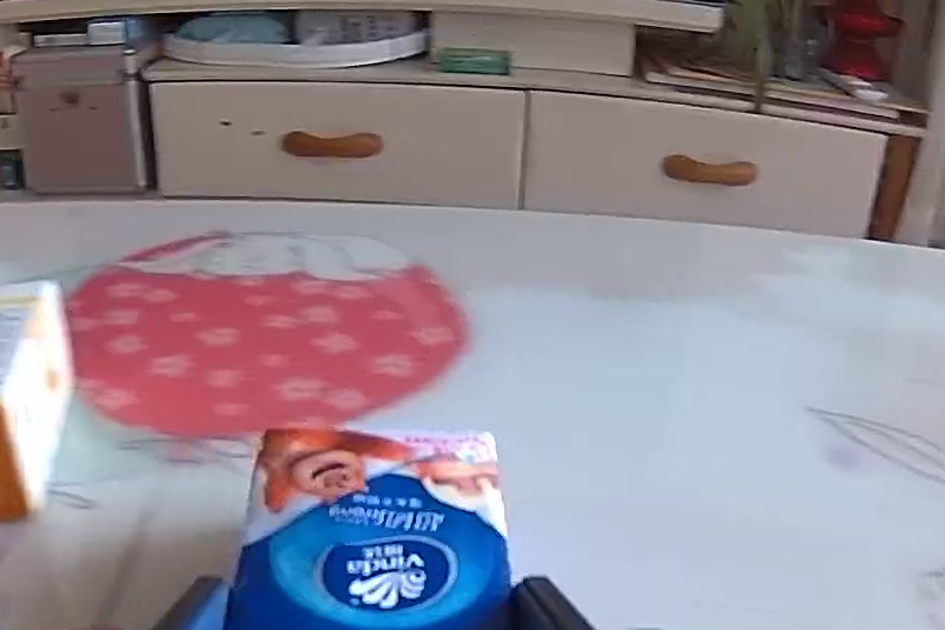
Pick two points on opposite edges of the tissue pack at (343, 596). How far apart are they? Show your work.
Real size ≈ 4.0 cm
Endpoints: (230, 596), (509, 596)
Apparent size = 509 - 230 = 279 px
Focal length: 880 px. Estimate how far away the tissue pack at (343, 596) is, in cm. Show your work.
Distance = focal length · real size / apparent size = 880 · 4.0 / 279 = 12.6 cm
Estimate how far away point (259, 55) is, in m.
1.165
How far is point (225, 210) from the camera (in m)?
0.369
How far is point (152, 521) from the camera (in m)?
0.210
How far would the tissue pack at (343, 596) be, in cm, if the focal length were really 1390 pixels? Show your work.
Distance = focal length · real size / apparent size = 1390 · 4.0 / 279 = 19.9 cm
